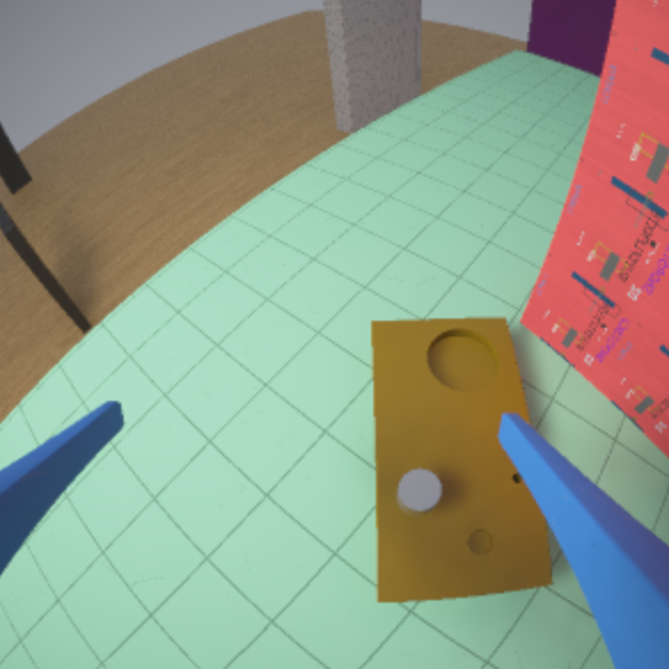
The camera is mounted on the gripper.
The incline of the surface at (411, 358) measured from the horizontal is 0°.
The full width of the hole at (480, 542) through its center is 1.0 cm.
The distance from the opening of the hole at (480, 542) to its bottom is 0.3 cm.
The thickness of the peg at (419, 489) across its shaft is 1.6 cm.
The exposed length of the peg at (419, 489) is 1.2 cm.
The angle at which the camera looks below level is 54°.
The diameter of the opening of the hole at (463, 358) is 3.4 cm.
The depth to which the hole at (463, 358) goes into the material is 0.6 cm.
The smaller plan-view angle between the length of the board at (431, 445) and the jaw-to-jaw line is 89°.
